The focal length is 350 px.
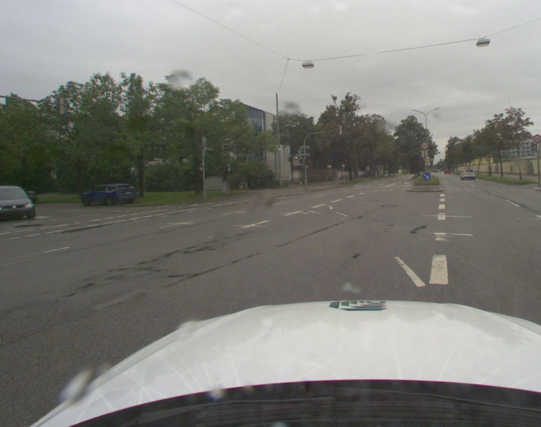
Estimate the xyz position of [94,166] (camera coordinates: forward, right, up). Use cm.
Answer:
(5181, -2205, 648)

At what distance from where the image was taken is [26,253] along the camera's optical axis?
10241 millimetres

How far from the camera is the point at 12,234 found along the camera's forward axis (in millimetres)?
15141

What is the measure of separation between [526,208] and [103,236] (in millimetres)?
14326

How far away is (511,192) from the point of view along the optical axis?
19.0m

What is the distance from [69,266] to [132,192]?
78.3 feet

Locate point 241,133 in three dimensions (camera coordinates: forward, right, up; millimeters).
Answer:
(29872, -2202, 6671)

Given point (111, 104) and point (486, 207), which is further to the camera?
point (111, 104)

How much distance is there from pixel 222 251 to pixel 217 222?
19.0 feet

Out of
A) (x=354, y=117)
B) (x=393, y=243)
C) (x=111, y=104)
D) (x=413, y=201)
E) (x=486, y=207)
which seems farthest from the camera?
(x=354, y=117)

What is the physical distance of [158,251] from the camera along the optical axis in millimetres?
8568

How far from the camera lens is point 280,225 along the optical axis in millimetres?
10934

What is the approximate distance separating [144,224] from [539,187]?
2420 centimetres

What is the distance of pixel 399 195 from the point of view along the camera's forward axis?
19806 millimetres

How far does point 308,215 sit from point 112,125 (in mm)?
25779

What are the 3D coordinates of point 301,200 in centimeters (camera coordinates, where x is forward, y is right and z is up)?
(2128, 198, 73)

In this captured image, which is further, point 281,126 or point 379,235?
point 281,126

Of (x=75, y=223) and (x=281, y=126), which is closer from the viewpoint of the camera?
(x=75, y=223)

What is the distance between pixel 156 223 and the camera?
593 inches

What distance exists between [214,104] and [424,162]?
39329 mm

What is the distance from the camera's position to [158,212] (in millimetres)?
20887

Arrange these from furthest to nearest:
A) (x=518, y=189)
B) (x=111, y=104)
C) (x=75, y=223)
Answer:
(x=111, y=104) > (x=518, y=189) > (x=75, y=223)

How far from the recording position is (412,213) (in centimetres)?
1140
